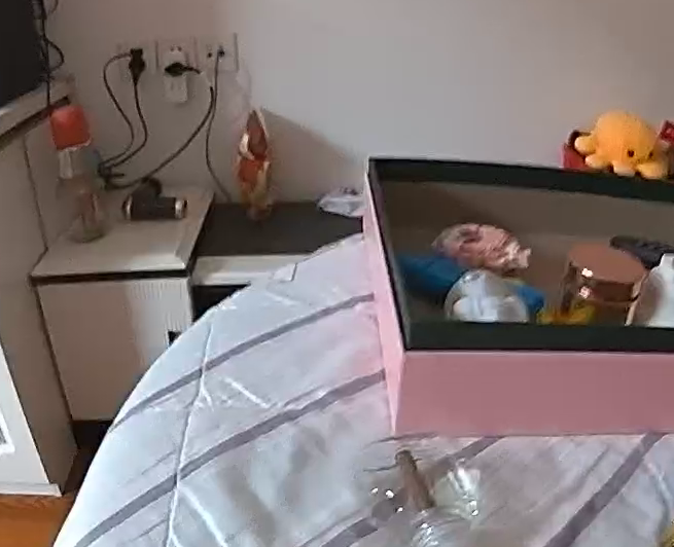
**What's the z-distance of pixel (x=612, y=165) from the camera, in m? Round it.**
1.20 m

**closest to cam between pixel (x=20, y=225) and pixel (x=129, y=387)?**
Pixel (x=20, y=225)

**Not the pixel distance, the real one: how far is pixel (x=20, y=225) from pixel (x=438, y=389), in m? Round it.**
0.96 m

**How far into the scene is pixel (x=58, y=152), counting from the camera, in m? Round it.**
1.09 m

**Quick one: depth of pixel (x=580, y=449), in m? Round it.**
0.27 m

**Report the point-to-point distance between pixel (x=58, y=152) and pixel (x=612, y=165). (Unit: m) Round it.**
1.07 m

